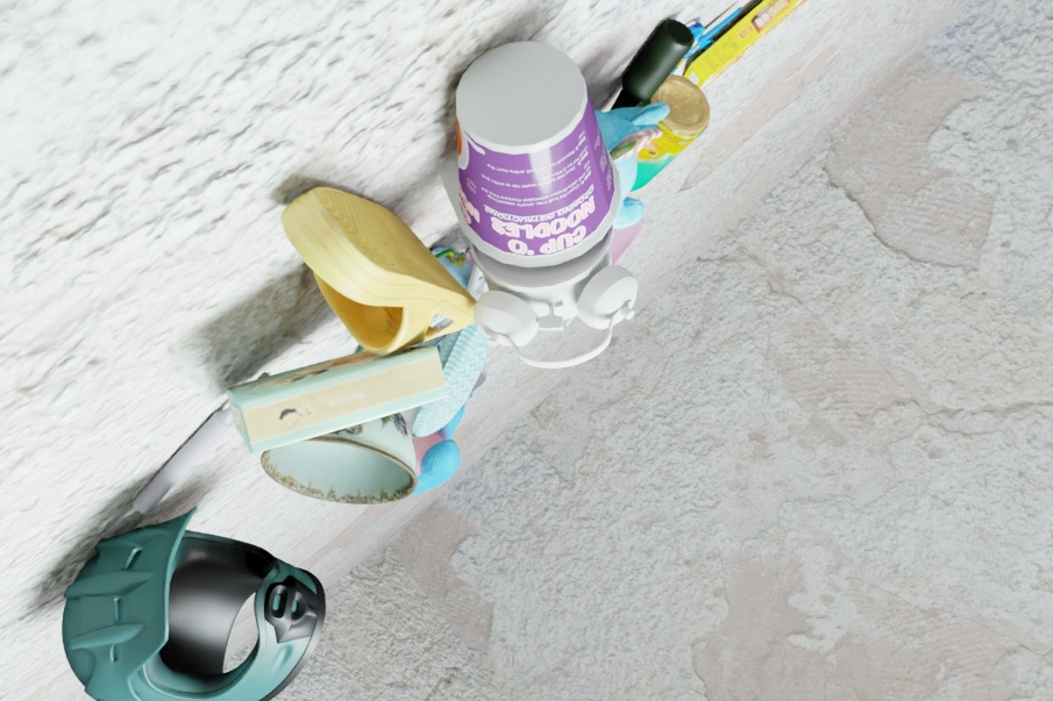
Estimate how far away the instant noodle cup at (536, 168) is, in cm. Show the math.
Opposite edges: (536, 41), (536, 267)
Real size ≈ 15.3 cm
Size in the image = 267 - 41 = 226 px
Focal length ≈ 1070 px
Depth = focal length × real size / size in the image = 1070 × 15.3 / 226 = 72.4 cm
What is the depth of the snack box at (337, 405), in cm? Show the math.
Opposite edges: (233, 423), (442, 366)
Real size ≈ 16.6 cm
Size in the image = √((442 - 233)² + (423 - 366)²) = 217 px
Depth = focal length × real size / size in the image = 1070 × 16.6 / 217 = 81.9 cm
